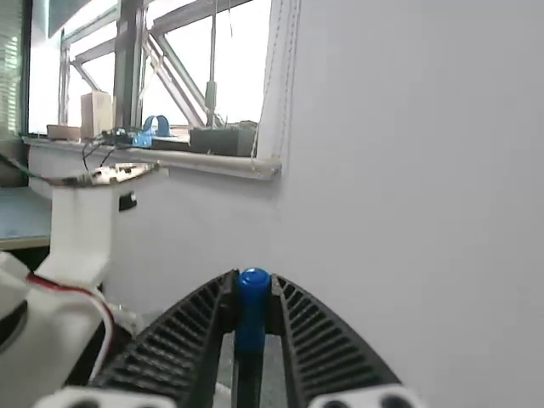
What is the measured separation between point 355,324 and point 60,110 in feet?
7.574

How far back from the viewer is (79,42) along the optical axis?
6.607 feet

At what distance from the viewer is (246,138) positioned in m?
0.728

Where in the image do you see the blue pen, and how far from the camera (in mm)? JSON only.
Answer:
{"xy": [251, 326], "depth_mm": 125}

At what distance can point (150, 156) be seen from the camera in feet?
3.089

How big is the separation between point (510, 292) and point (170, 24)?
1.245 metres

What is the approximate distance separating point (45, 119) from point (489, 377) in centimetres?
250.5

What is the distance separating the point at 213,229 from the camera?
2.495ft

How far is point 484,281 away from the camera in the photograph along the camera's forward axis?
40.2cm

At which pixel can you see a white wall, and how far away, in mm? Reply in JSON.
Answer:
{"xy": [408, 170], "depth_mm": 465}

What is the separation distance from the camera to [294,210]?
23.66 inches

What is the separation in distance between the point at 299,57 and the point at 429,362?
0.461m

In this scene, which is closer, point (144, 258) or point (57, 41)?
point (144, 258)

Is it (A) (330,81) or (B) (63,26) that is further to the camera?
(B) (63,26)

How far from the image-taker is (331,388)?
3.11 inches

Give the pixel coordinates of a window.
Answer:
[196, 59]

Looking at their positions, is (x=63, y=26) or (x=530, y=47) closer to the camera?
(x=530, y=47)

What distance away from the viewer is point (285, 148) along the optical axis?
619mm

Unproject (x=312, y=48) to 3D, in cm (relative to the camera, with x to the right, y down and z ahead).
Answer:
(4.8, -23.6, 57.9)

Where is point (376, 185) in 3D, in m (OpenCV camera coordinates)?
(0.125, -0.024, 0.496)
